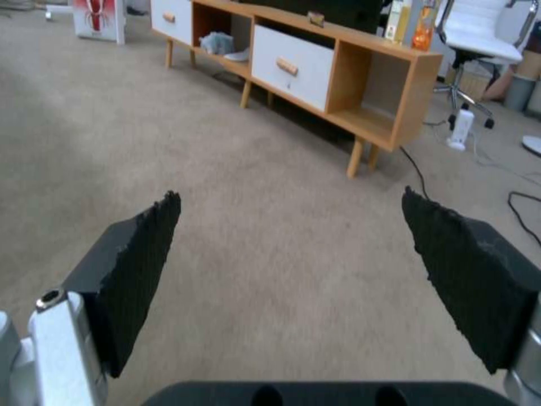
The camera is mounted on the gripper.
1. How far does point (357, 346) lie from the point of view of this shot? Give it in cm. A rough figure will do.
58 cm or so.
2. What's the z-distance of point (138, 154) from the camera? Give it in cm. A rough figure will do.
Around 101 cm.
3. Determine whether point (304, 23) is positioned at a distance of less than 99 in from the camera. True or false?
true
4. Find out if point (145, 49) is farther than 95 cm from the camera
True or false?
true
